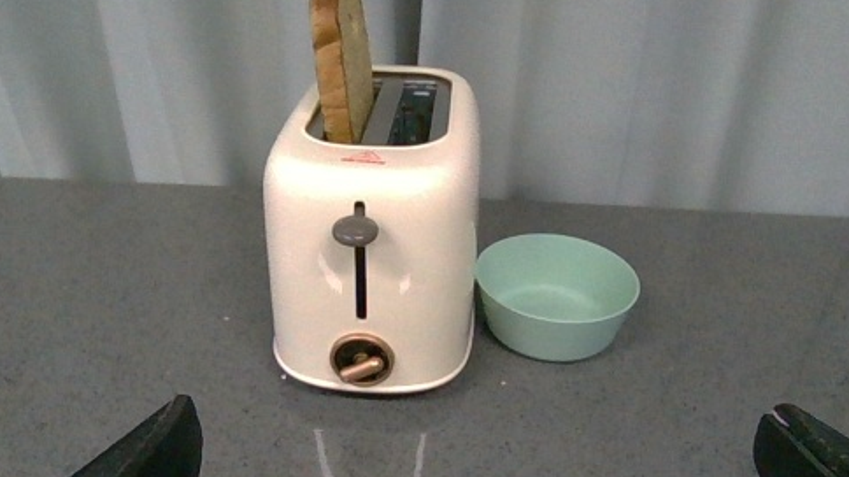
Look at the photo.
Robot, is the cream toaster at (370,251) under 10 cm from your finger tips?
Nope.

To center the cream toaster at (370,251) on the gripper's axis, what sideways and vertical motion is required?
3.0 cm to the left and 11.2 cm down.

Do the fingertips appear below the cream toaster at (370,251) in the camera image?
Yep.

